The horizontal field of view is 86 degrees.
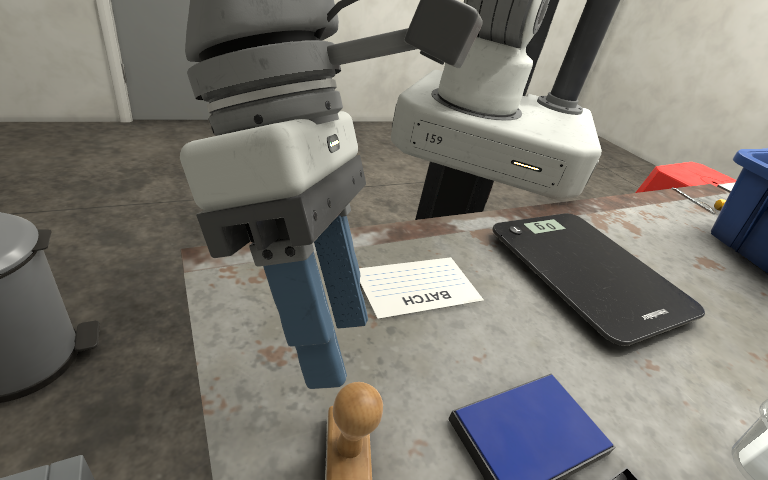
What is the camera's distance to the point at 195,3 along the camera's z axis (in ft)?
0.599

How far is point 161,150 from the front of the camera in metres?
2.022

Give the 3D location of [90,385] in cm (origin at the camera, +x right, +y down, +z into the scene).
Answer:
(-71.9, 35.7, 101.6)

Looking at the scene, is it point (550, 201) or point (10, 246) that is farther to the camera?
point (550, 201)

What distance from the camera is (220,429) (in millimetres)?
297

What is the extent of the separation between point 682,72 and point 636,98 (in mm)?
338

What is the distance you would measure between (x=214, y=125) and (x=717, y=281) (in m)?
0.676

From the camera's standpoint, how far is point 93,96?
208.3cm

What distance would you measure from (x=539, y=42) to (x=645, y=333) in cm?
60.5

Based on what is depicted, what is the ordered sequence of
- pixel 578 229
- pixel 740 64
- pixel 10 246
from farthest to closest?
1. pixel 740 64
2. pixel 10 246
3. pixel 578 229

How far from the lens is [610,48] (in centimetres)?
330.5

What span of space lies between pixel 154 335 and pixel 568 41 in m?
3.383

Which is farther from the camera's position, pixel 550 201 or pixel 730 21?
pixel 730 21

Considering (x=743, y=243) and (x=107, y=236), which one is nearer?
(x=743, y=243)

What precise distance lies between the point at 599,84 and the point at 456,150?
133.75 inches

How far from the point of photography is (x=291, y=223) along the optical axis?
163 mm

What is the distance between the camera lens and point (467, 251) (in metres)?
0.533

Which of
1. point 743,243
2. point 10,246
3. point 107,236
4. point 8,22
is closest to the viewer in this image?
point 743,243

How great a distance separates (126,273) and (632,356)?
1.413 m

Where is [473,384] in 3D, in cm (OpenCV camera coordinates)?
(7.9, 12.8, 36.6)

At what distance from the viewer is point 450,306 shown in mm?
441

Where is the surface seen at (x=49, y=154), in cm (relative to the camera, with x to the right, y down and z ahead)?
(-147.2, -37.6, 182.4)

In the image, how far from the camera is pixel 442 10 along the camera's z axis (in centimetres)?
16.2
